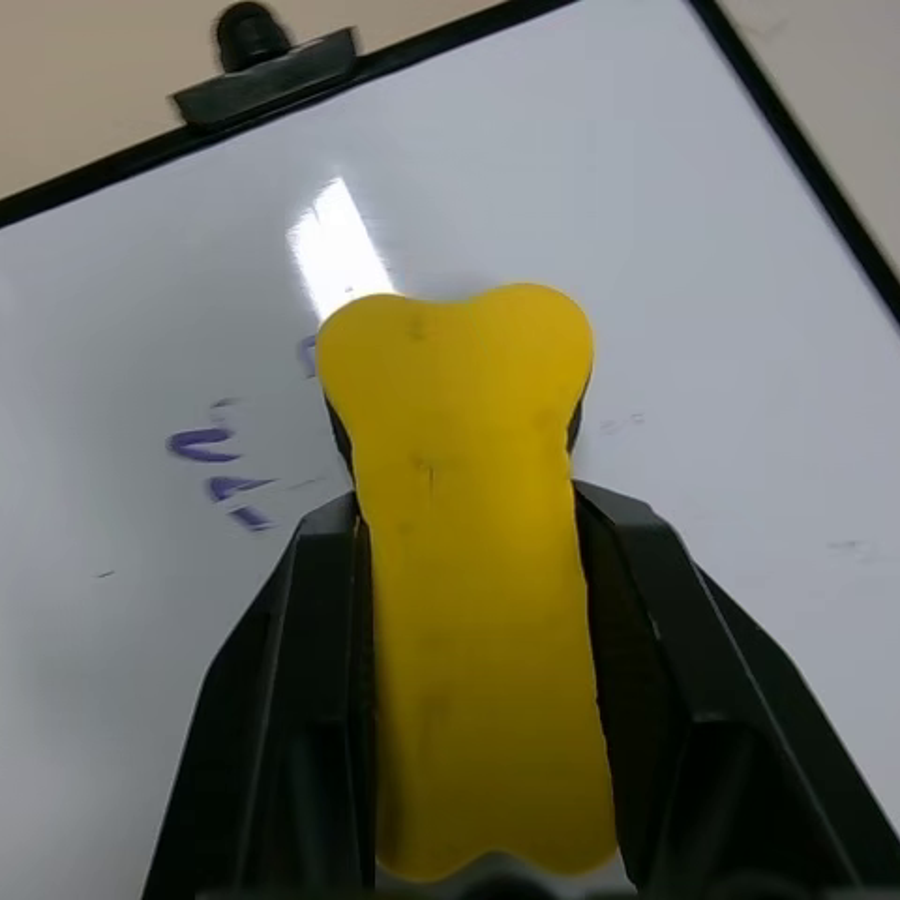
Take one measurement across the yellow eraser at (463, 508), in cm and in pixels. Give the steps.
Real size ≈ 6.4 cm
Endpoints: (452, 301), (483, 855)
Size in the image = √((483 - 452)² + (855 - 301)²) = 555 px
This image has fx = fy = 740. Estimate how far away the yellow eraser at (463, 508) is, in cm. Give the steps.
Distance = focal length × real size / size in the image = 740 × 6.4 / 555 = 8.5 cm
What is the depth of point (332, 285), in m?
0.12
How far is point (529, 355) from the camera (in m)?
0.09
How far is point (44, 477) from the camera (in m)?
0.11
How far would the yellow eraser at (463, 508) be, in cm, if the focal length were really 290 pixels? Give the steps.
Distance = focal length × real size / size in the image = 290 × 6.4 / 555 = 3.3 cm
